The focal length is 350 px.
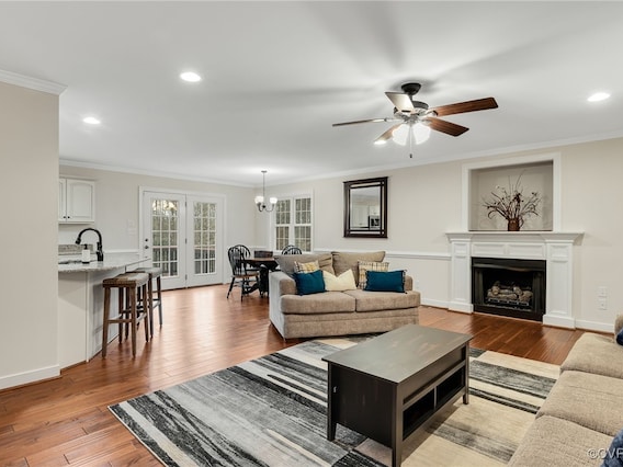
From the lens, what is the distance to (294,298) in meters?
3.89

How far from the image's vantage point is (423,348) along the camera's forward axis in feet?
7.43

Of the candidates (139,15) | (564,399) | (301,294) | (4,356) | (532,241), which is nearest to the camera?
(564,399)

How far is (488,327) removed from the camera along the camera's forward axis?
15.0 ft

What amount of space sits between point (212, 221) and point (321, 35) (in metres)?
6.23

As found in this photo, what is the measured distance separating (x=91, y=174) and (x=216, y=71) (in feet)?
15.2

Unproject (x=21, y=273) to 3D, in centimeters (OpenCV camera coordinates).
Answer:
(-226, 31, 271)

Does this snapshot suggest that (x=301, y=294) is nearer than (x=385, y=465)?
No

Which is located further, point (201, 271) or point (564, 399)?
point (201, 271)

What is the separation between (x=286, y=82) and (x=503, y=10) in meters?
1.54

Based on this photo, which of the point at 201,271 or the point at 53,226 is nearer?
the point at 53,226

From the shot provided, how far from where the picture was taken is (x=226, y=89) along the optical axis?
298cm

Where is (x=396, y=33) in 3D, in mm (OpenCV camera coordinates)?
(517, -1221, 2168)

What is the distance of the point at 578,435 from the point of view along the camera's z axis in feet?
4.44

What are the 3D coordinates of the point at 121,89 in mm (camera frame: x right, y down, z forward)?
(-1614, -1223, 2970)

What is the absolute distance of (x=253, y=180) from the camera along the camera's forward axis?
796 centimetres

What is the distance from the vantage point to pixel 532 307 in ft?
16.3

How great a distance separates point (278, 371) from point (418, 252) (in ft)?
12.1

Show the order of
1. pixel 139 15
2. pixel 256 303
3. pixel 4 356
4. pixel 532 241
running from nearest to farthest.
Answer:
1. pixel 139 15
2. pixel 4 356
3. pixel 532 241
4. pixel 256 303

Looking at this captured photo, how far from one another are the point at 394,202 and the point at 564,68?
12.2 feet

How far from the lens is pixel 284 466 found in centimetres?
183

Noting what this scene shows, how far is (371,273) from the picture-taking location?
441 cm

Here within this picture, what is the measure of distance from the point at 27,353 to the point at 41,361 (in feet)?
0.39
